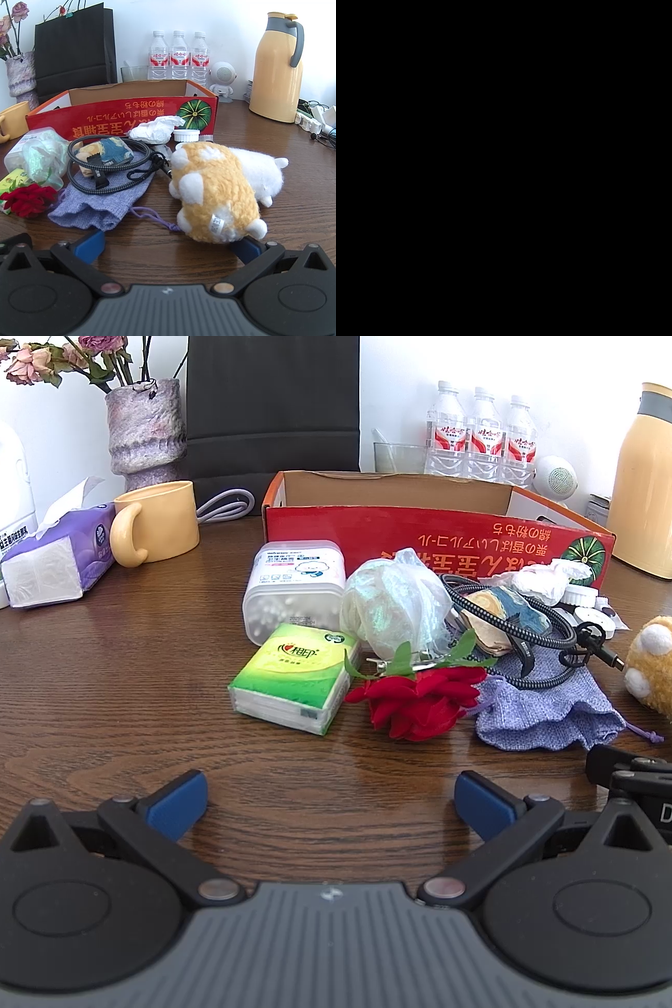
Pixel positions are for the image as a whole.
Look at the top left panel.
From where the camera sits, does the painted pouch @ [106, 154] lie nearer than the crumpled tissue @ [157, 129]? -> yes
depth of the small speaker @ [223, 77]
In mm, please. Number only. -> 533
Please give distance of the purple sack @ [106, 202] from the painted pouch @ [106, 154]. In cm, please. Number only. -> 7.9
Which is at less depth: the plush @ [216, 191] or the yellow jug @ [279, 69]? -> plush
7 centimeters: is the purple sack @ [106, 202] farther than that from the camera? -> yes
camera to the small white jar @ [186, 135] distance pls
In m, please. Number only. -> 0.281
